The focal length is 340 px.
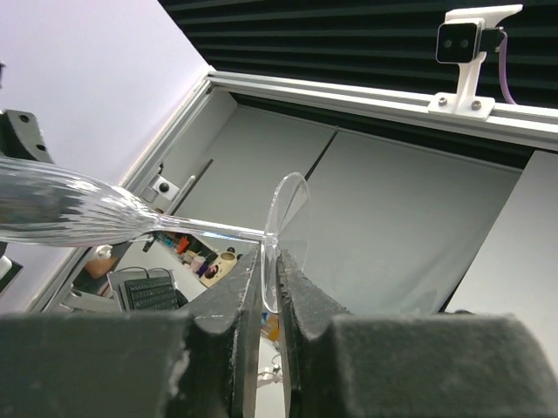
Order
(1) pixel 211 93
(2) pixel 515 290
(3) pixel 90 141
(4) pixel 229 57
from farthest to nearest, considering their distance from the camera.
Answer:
1. (4) pixel 229 57
2. (2) pixel 515 290
3. (1) pixel 211 93
4. (3) pixel 90 141

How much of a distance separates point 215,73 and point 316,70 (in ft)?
7.052

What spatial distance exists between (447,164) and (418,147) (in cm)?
28.9

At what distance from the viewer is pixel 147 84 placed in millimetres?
727

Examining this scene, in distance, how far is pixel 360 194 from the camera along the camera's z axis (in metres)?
2.869

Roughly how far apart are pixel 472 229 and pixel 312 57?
171.2 cm

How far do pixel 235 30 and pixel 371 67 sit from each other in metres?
1.236

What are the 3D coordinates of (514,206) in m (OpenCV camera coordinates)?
(1.596, -0.032, 2.225)

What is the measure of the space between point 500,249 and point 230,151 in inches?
109.73

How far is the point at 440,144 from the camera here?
2.743m

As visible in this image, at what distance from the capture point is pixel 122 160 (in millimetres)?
757

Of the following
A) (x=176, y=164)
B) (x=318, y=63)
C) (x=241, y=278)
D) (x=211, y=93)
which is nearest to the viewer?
(x=241, y=278)

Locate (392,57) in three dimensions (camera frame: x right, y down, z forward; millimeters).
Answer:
(756, -969, 2135)

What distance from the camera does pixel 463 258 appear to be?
226.9 centimetres

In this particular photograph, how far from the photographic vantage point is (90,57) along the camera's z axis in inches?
24.97

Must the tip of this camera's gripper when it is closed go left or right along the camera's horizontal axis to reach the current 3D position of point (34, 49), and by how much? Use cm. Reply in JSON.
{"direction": "left", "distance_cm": 40.3}

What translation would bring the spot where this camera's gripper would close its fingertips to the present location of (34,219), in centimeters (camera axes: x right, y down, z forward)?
(-12.0, -1.5, 2.3)

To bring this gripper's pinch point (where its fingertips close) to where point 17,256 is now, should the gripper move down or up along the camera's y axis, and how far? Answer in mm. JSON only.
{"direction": "down", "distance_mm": 70}

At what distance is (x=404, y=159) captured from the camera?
2.832 m

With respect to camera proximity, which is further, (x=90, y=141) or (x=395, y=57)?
(x=395, y=57)

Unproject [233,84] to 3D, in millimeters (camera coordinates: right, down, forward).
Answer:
(-85, -272, 733)

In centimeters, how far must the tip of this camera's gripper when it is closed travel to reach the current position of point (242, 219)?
320.7

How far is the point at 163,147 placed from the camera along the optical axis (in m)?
0.778

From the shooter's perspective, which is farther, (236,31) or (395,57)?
(236,31)

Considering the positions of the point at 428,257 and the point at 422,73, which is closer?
the point at 422,73

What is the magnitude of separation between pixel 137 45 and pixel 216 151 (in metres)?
3.402

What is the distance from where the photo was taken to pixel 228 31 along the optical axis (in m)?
2.879
